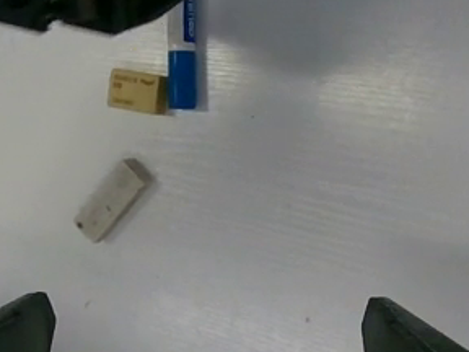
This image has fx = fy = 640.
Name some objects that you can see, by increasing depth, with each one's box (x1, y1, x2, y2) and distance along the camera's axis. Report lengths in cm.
1. small yellow box: [107, 68, 168, 114], 35.9 cm
2. gray eraser: [75, 158, 153, 243], 36.9 cm

